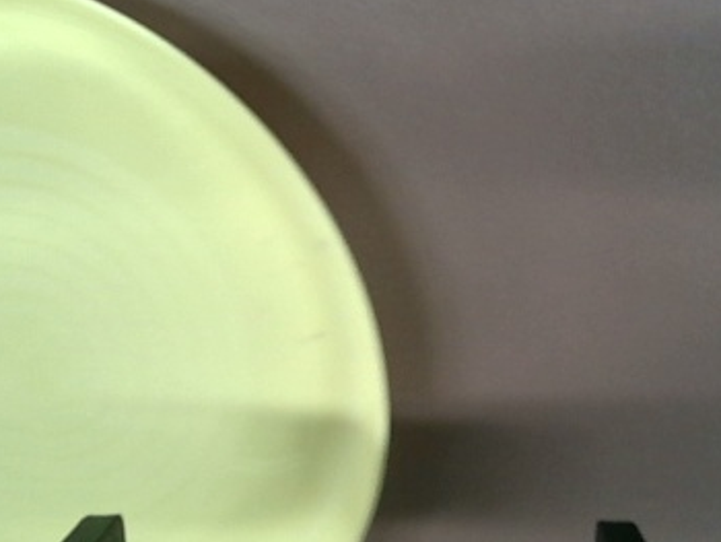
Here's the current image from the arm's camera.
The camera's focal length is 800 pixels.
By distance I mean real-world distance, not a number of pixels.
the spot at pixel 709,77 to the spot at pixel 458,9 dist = 5cm
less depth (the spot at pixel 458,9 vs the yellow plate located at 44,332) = The spot at pixel 458,9
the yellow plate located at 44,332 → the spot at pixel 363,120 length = 9cm
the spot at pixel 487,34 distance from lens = 16cm
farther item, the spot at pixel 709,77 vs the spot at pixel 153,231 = The spot at pixel 153,231
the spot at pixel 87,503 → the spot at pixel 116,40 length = 12cm
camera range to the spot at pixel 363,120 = 17cm
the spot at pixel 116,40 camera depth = 17cm
